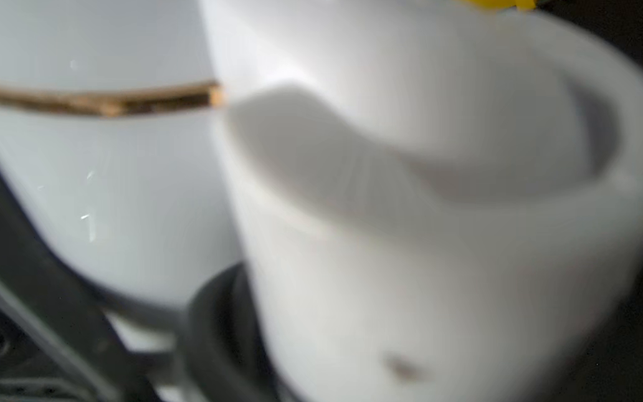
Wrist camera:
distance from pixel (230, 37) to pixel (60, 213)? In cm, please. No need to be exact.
Around 4 cm.
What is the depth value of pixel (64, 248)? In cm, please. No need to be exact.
Around 8 cm.
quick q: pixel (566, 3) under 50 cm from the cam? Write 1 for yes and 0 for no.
1
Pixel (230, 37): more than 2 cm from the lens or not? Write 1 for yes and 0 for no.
1
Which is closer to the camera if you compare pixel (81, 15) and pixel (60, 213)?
Pixel (81, 15).
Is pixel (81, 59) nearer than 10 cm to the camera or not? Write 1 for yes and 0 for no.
1
